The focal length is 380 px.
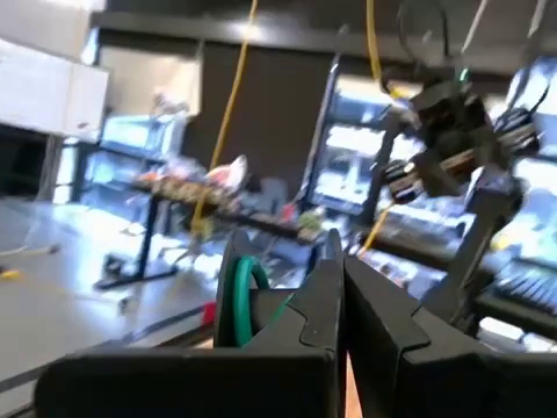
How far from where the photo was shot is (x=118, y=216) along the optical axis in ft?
15.420

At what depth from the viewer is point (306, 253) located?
3.339 meters

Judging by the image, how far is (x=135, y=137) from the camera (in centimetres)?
463.9

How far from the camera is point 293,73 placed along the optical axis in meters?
3.818

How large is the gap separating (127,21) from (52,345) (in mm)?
4084

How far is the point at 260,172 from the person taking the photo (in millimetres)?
3936

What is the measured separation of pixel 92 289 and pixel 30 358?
37.38 inches

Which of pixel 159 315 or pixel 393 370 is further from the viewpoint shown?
pixel 159 315

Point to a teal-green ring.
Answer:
[237,304]

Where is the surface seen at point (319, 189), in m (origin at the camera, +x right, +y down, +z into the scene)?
(0.419, -0.193, 3.782)

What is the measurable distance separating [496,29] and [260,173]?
8.148 ft

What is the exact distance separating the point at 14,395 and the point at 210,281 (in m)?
2.010

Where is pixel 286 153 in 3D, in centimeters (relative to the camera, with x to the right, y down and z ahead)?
(8.1, -56.0, 383.2)

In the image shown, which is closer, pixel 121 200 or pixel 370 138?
pixel 370 138

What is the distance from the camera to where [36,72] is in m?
3.887

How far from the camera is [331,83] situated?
3.661 meters

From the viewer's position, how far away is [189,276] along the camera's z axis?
3.553 m
